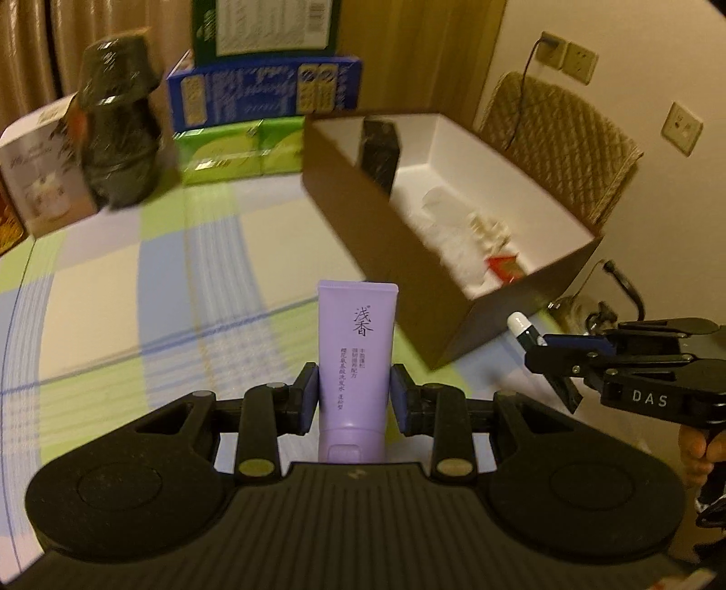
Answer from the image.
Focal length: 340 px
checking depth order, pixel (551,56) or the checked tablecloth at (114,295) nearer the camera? The checked tablecloth at (114,295).
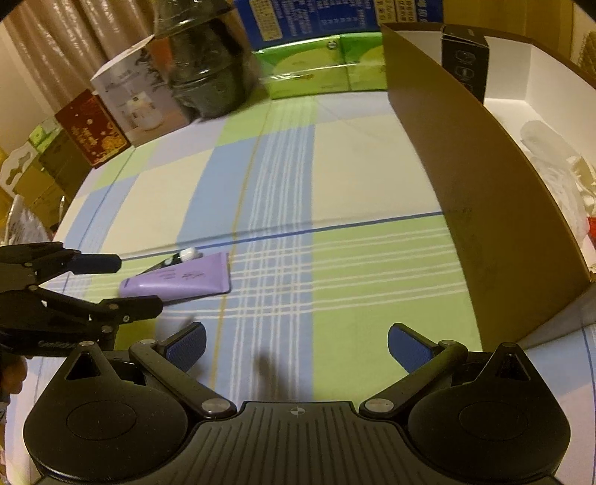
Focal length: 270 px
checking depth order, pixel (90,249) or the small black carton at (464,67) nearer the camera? The small black carton at (464,67).
